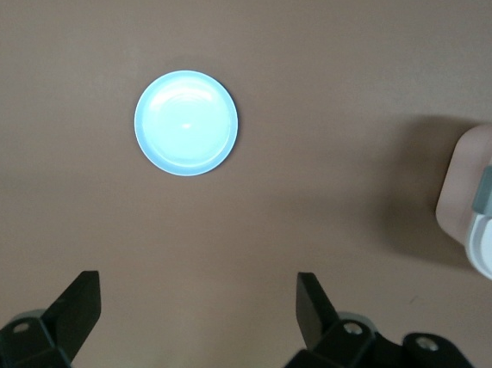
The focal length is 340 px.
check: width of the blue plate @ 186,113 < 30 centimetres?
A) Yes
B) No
A

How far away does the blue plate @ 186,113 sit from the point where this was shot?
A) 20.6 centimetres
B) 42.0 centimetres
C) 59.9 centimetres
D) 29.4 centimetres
C

